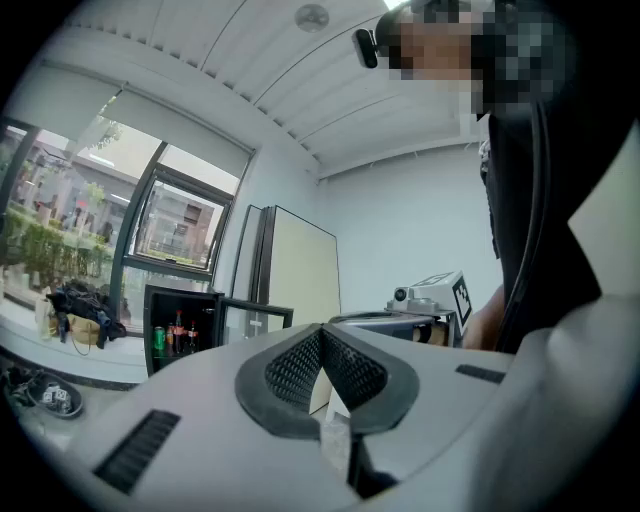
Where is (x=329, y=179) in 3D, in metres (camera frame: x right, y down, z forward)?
(0.134, -1.118, 2.130)

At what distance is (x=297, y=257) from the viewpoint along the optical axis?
1.275 metres

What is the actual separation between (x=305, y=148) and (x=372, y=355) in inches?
90.22

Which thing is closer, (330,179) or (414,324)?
(414,324)

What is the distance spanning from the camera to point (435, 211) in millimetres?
1218

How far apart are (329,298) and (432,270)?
1.004 metres

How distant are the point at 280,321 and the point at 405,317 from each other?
0.666 meters

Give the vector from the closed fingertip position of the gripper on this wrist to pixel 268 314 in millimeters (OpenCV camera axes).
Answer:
(-258, 240, 565)

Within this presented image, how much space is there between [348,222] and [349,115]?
120.7 centimetres

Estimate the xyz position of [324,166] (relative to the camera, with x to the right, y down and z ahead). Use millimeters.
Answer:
(59, -1308, 2073)

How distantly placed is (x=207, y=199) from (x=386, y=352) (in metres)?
1.833

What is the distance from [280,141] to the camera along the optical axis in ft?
5.078

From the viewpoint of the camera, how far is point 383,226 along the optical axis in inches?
59.30

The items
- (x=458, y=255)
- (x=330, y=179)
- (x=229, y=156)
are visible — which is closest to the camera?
(x=458, y=255)

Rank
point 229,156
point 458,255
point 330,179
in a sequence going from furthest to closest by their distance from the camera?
point 330,179, point 229,156, point 458,255

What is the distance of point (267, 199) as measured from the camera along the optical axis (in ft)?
4.875

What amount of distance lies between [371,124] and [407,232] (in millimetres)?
1241

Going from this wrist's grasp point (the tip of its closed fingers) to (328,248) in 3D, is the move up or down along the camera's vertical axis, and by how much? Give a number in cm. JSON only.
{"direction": "up", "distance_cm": 11.1}

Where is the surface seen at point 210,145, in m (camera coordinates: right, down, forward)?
(-1.139, -1.124, 1.154)

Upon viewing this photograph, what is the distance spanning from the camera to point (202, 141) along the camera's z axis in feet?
3.536

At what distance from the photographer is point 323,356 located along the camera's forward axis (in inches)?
3.73

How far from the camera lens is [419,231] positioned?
128.1cm

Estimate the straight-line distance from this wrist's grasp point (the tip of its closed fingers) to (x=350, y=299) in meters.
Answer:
1.530

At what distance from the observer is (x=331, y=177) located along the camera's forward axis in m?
2.111

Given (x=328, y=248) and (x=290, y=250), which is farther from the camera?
(x=328, y=248)

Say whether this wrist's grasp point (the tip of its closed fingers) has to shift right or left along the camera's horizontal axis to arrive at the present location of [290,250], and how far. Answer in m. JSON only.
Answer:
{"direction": "left", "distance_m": 0.257}

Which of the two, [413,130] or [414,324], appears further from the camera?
[413,130]
